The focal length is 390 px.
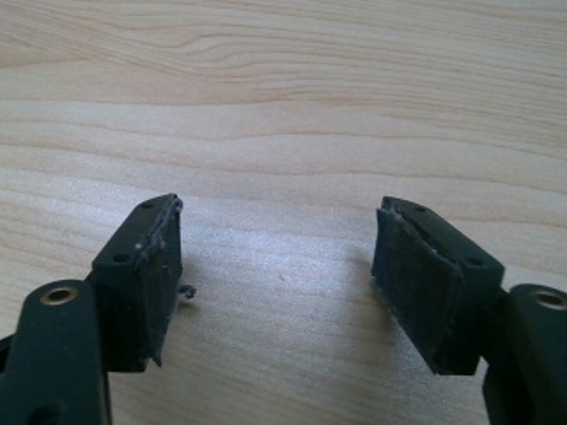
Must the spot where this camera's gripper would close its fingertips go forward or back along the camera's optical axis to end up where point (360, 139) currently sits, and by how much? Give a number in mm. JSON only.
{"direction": "forward", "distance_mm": 22}

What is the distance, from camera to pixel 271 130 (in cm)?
13.3

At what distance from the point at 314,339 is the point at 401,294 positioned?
0.093 ft

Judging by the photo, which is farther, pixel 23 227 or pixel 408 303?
pixel 23 227

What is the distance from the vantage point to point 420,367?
0.10 metres

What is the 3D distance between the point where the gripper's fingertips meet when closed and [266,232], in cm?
0.3

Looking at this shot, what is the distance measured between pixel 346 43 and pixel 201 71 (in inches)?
2.38

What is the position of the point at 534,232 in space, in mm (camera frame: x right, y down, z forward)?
(75, 6, 123)

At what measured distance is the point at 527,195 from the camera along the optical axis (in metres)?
0.13

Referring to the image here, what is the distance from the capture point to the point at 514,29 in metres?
0.17

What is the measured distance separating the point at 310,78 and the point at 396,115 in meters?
0.03

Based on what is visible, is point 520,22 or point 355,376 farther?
point 520,22

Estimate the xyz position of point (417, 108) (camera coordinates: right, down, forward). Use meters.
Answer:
(0.048, -0.038, 0.144)

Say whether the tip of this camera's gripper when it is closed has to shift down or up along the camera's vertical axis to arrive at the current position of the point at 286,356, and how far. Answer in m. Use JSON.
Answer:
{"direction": "down", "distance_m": 0.030}

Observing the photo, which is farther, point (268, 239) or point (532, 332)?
point (268, 239)

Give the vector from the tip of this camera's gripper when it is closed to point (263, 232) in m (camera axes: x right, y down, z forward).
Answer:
(-0.004, 0.000, 0.001)

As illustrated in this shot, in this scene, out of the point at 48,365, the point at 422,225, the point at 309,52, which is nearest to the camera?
the point at 48,365

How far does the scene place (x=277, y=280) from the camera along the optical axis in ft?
0.35

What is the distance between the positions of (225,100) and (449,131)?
79 millimetres

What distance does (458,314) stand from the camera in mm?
67

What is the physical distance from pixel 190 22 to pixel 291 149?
7.7 centimetres

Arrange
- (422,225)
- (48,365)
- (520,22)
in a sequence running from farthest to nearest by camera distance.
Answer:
(520,22) → (422,225) → (48,365)

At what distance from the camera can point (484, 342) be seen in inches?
2.65

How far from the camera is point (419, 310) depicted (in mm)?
76

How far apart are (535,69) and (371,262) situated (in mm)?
113

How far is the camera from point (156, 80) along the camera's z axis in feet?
0.46

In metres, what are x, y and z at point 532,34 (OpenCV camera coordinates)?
(0.104, -0.075, 0.172)
